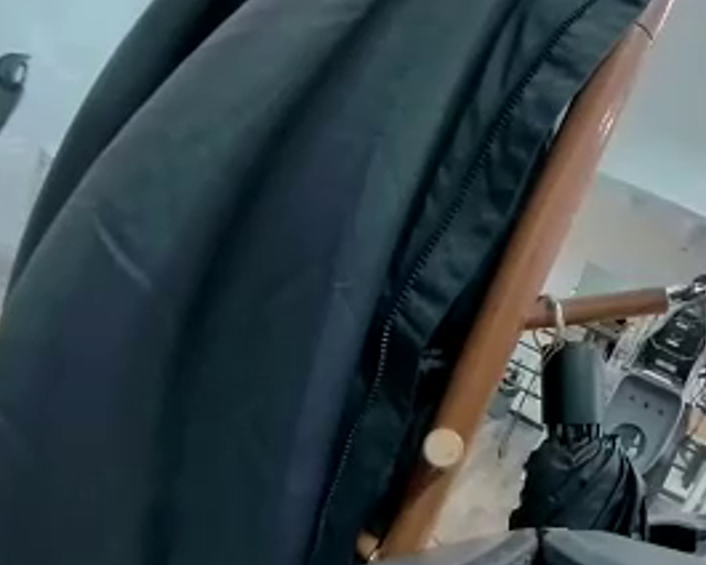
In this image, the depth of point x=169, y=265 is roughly 136 millimetres.
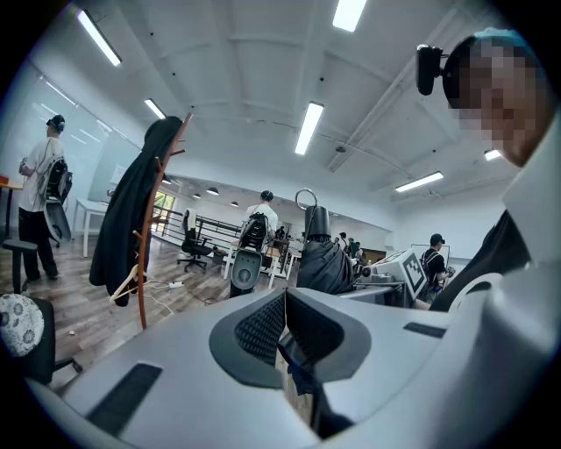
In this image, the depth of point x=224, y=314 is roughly 61 millimetres.
